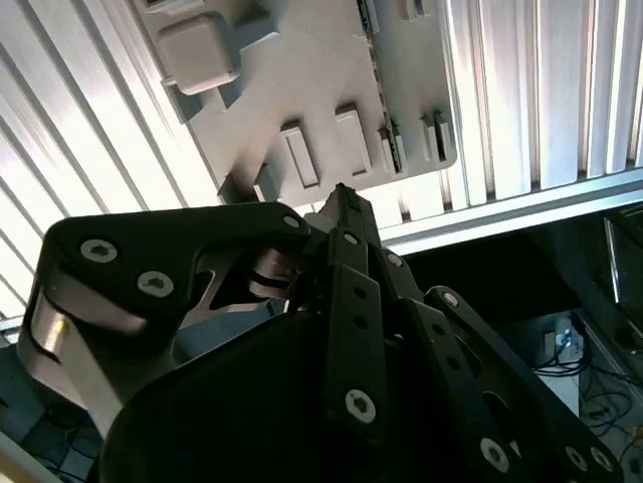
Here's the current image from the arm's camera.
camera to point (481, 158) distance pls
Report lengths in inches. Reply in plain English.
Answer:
13.6 in, roughly.
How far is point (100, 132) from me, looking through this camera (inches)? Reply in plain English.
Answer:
I'd say 13.6 in.
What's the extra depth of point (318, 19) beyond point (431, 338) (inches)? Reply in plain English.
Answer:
7.8 in more distance.
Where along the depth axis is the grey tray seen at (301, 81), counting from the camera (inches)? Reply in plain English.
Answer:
The depth is 12.2 in.
